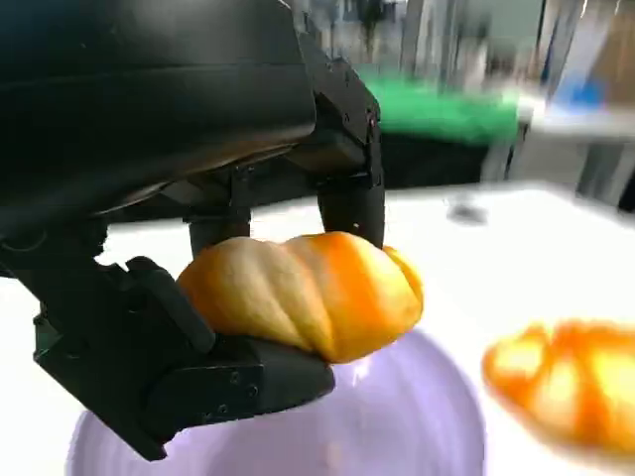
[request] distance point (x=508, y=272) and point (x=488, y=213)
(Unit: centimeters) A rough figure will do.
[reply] 16 cm.
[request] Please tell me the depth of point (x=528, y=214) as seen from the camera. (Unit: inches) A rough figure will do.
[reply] 21 in.
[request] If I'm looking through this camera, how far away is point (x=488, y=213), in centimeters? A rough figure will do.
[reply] 52 cm.
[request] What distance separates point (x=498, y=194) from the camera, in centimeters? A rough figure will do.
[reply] 59 cm.
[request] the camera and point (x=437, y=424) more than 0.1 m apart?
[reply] Yes.
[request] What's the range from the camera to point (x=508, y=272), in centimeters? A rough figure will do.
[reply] 38 cm.
